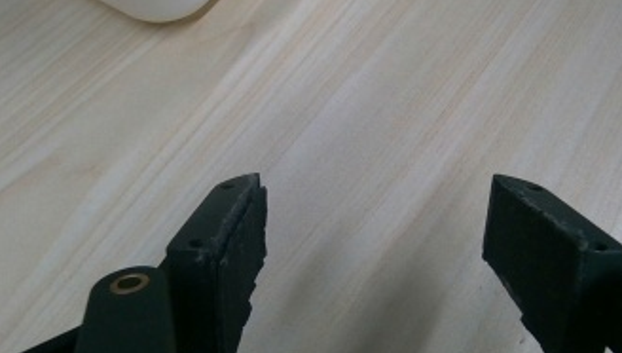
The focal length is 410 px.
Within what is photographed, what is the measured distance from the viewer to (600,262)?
0.065 m

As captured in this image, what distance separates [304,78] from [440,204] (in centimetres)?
7.0

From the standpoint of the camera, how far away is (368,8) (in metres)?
0.170

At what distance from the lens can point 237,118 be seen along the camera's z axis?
15.4 centimetres

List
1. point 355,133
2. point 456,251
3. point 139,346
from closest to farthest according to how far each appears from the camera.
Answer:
1. point 139,346
2. point 456,251
3. point 355,133

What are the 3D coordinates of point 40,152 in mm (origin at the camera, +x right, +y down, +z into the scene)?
(-98, -9, 156)

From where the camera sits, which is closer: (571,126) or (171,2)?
(571,126)

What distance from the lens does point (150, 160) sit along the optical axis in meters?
0.151

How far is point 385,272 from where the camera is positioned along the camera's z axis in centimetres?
12.7

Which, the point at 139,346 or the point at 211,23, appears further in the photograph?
the point at 211,23

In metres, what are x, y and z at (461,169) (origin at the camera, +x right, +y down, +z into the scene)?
(0.052, -0.002, 0.138)

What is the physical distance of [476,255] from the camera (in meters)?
0.126

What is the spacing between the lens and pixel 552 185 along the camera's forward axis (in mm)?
133

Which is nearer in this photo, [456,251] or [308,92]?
[456,251]

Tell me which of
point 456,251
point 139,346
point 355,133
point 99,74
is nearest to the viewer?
point 139,346

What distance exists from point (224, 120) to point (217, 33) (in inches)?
1.67

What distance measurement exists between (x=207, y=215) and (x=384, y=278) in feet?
0.225

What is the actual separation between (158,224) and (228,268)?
0.256ft

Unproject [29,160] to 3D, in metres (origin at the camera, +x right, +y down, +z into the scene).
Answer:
(-0.101, -0.006, 0.155)

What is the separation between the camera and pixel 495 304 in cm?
12.0

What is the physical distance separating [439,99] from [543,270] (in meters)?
0.088

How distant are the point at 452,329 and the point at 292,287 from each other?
49mm

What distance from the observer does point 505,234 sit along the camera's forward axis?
3.45 inches
